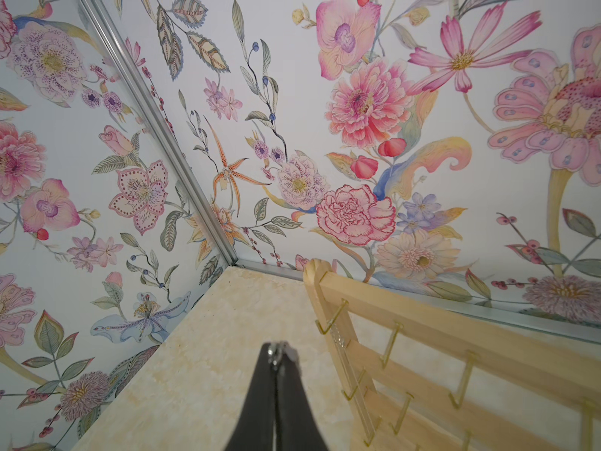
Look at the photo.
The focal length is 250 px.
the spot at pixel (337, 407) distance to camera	15.6 inches.
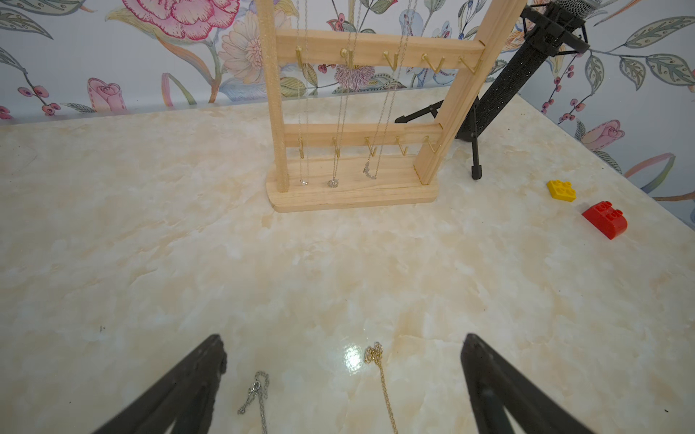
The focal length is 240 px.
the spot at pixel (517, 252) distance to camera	12.8 inches.
